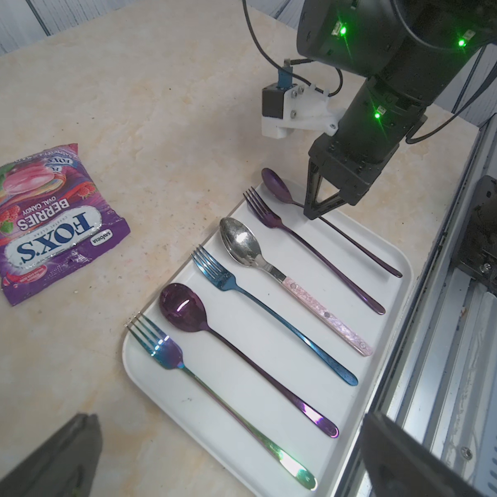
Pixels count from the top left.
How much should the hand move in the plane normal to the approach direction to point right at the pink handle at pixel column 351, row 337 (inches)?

Shift 5.5 in right and 4.5 in down.

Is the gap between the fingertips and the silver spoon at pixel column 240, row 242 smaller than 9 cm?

No

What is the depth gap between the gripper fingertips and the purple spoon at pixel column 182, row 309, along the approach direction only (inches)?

Approx. 6.0 in.

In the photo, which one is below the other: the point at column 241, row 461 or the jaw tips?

In the photo, the point at column 241, row 461 is below the jaw tips.

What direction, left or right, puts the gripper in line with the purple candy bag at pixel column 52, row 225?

Pretty sure it's left.

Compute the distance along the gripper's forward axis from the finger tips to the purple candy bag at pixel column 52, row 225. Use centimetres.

20.3 cm forward.

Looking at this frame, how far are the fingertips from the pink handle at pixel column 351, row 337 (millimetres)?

I estimate 242 mm.

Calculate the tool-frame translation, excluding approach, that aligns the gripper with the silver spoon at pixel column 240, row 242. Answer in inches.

Shift 1.0 in right and 1.6 in down.

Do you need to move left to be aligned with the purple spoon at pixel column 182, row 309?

Yes

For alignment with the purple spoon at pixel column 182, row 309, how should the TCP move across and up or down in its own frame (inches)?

Shift 1.3 in left and 2.9 in down.

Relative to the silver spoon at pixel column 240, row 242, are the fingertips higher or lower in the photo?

In the photo, the fingertips appear lower than the silver spoon at pixel column 240, row 242.

